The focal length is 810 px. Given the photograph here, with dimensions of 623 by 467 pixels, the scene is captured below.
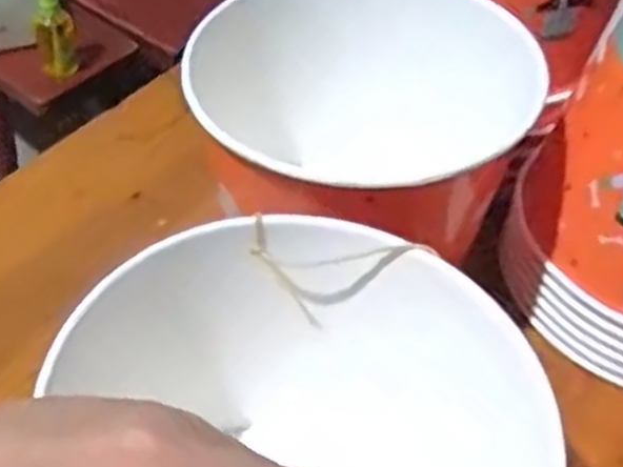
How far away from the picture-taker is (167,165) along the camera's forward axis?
0.544 metres

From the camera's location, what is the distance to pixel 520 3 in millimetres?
440

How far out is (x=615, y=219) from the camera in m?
0.389

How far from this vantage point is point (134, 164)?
534mm

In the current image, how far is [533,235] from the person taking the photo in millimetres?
435

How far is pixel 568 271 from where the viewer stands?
418 mm

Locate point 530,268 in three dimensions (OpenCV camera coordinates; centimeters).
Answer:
(10.8, 1.7, 44.1)

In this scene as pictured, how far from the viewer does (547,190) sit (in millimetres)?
429

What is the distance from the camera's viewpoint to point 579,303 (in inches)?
16.52

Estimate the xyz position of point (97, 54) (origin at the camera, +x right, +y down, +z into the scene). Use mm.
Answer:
(-266, -223, 966)

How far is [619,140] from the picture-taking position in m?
0.374

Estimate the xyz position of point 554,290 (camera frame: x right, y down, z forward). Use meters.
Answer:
(0.115, 0.028, 0.429)
